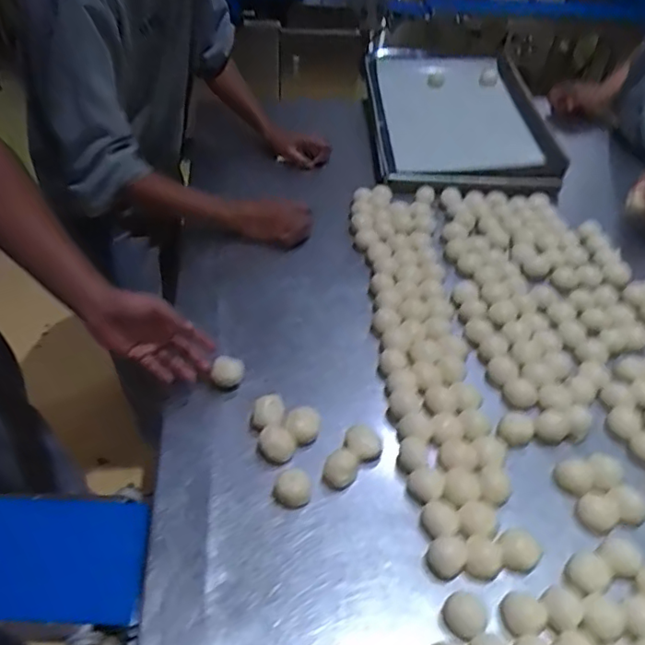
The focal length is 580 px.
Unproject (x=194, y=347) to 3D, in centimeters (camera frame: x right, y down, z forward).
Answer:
(-18.2, 3.6, 83.1)

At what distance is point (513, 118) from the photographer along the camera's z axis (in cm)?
148.8

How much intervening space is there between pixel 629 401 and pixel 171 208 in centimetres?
90.5

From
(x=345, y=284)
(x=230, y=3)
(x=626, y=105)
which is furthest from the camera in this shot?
(x=626, y=105)

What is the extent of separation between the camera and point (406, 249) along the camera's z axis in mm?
1038

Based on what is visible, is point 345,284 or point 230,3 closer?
point 345,284

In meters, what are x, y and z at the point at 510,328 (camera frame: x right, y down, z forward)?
(0.291, 0.009, 0.907)

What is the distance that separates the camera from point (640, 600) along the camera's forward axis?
0.613m

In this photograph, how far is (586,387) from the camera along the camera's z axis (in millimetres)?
836

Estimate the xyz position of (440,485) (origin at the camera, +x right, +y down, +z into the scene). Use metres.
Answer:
(0.145, 0.199, 0.713)

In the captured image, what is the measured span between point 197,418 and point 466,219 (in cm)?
60.7

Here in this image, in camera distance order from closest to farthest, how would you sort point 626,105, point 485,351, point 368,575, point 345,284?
point 368,575 → point 485,351 → point 345,284 → point 626,105

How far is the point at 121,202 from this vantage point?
1126 millimetres

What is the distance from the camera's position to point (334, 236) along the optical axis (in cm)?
111.5

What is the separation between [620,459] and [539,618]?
0.877 ft

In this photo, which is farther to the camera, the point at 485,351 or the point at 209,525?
the point at 485,351

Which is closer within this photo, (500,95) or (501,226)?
(501,226)

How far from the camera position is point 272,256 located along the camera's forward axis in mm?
1090

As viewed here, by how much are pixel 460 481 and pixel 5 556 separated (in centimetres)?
58.2

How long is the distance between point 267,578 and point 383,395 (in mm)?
300

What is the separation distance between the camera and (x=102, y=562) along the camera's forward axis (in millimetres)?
764

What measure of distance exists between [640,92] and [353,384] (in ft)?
3.507

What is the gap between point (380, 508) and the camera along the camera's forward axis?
70.2cm
